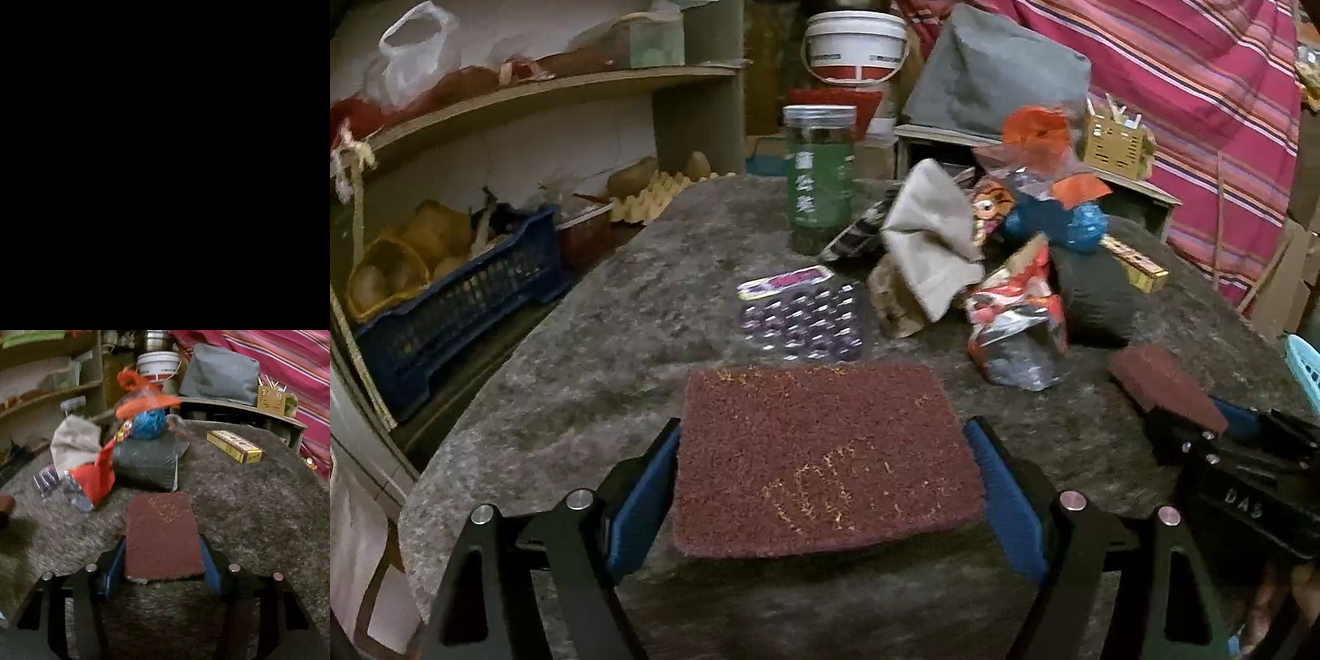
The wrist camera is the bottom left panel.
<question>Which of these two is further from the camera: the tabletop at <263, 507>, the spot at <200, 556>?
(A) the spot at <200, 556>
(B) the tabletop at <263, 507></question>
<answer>B</answer>
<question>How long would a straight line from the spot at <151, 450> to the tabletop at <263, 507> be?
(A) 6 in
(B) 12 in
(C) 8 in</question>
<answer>A</answer>
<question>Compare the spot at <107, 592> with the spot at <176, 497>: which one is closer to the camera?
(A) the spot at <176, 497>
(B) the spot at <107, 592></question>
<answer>B</answer>
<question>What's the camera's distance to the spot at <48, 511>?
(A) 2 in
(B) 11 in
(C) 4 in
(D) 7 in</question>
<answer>D</answer>
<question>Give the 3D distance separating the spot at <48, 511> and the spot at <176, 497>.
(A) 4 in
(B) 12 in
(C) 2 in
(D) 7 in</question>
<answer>D</answer>
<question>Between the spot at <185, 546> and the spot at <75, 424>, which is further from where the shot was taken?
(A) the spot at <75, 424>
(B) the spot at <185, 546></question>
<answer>A</answer>
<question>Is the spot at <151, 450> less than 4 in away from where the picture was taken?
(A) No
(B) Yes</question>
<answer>A</answer>
